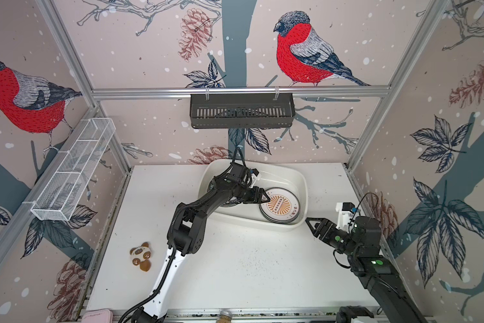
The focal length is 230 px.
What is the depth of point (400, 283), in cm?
53.4
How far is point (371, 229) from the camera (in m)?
0.59
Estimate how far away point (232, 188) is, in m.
0.81
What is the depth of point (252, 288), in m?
0.84
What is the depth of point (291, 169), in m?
1.12
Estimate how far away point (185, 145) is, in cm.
118.6
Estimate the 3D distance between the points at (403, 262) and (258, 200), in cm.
61.5
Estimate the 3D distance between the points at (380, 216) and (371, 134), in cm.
37.5
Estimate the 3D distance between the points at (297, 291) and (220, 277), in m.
0.28
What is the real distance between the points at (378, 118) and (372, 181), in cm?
28.4
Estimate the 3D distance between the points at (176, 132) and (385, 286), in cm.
97.7
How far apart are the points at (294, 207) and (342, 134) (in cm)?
43.4
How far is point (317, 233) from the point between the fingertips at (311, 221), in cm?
8.9
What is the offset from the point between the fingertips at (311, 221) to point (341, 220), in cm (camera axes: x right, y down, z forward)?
6.1, -1.7, -9.0
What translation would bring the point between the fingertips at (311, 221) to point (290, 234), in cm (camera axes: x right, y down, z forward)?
-2.8, 7.9, 16.7
